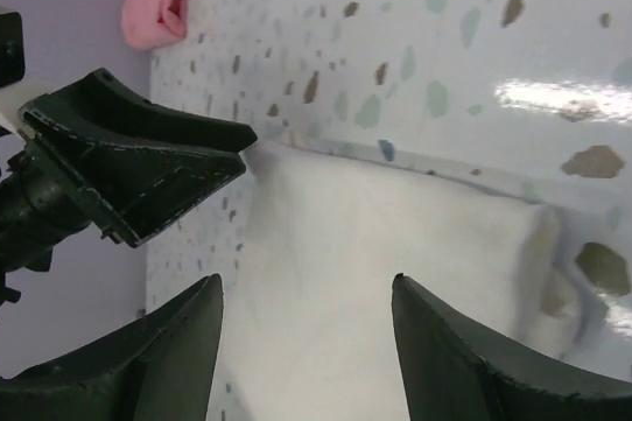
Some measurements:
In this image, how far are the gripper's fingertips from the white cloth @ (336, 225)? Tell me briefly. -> 12.8 centimeters from the fingertips.
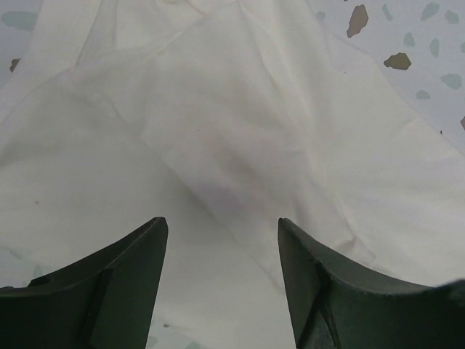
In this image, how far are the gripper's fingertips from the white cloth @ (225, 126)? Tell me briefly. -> 6.7 centimeters from the fingertips.
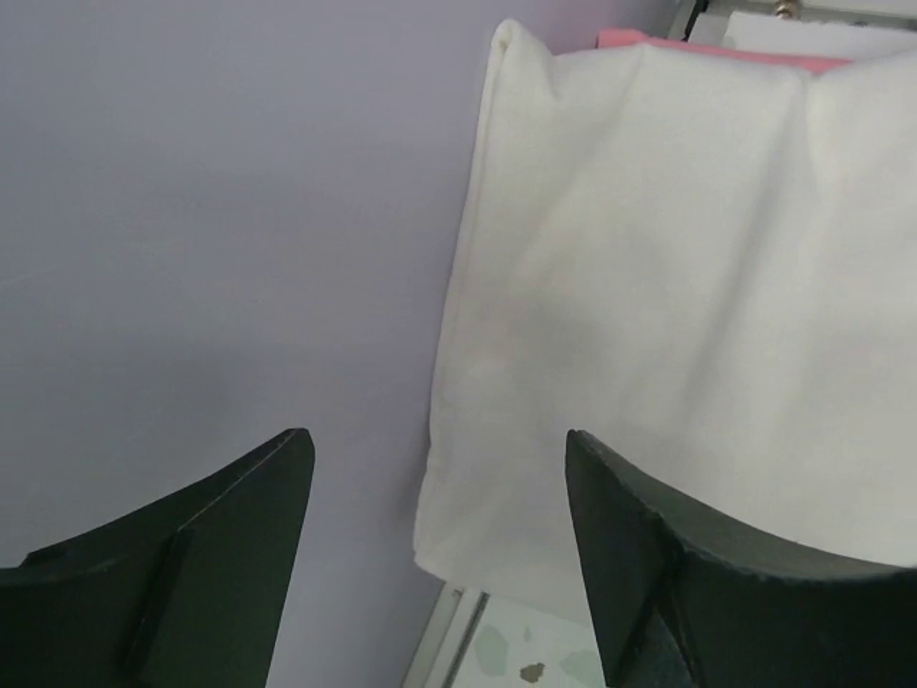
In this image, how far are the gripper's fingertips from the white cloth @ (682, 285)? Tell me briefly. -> 10.7 centimeters from the fingertips.
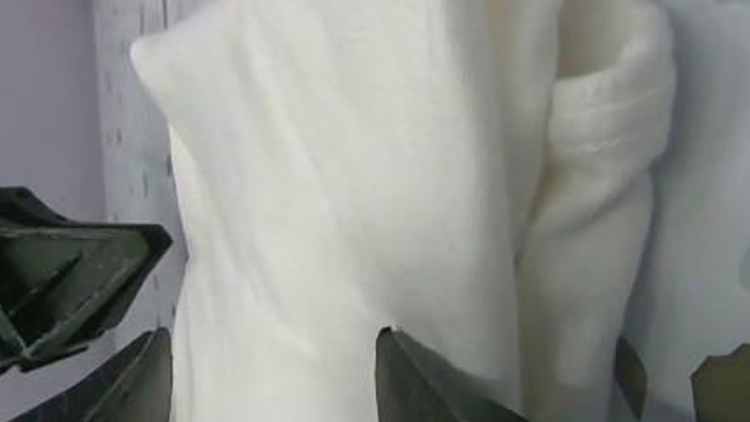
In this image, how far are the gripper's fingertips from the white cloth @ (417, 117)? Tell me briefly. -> 6.0 centimeters from the fingertips.
